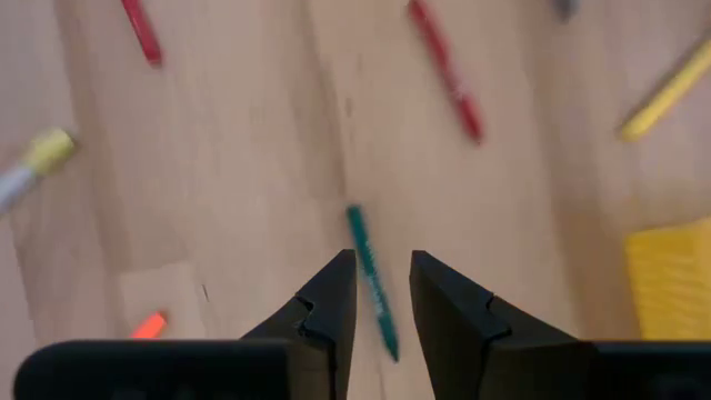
State the distance between the gripper fingertips and the thin green stick. I need it in cm.
=> 8.8 cm
